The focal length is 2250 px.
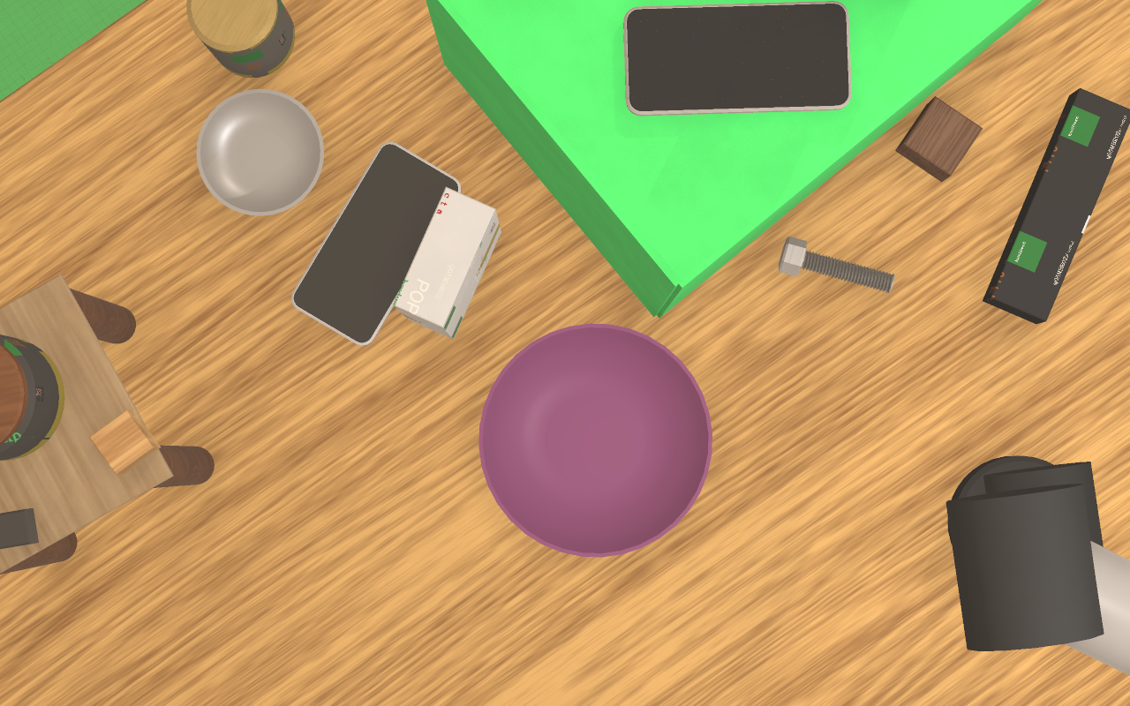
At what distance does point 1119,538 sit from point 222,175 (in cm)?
75.0

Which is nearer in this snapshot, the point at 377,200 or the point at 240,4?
the point at 240,4

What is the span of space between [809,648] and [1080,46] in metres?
0.515

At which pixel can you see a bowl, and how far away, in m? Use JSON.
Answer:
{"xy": [259, 152], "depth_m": 1.752}

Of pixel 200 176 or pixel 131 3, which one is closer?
pixel 200 176

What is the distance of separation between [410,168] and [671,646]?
421mm

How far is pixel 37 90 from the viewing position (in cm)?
175.8

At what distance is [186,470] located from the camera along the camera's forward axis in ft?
5.304

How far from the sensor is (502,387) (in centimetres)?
171.8

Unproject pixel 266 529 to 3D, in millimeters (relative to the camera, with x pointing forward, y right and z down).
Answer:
(1743, -231, 137)

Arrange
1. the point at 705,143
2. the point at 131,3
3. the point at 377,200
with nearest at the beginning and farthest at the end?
1. the point at 705,143
2. the point at 377,200
3. the point at 131,3

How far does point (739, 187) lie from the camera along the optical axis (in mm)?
1438

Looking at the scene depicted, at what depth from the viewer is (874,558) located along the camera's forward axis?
1744 mm

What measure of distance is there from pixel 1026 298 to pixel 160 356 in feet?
2.189

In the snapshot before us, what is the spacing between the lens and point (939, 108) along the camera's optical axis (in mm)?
1716

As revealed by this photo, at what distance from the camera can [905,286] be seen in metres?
1.753

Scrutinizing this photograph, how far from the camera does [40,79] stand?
1.758m

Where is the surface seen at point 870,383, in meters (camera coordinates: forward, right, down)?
(1.750, 0.237, 0.024)
